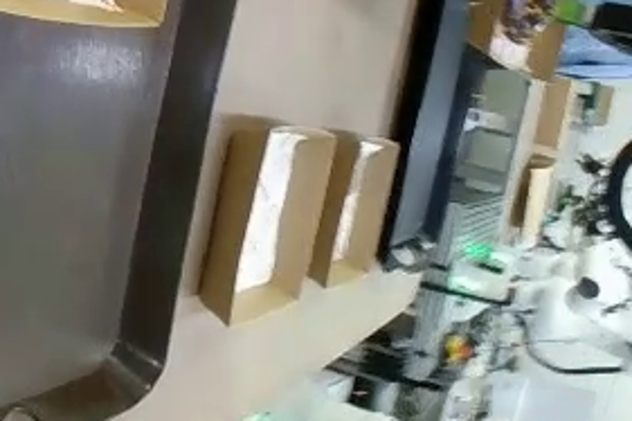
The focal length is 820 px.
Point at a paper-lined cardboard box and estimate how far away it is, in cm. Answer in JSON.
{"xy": [250, 190], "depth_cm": 53.6}
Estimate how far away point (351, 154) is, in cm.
72.4
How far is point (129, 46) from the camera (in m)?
0.41
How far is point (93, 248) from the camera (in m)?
0.42
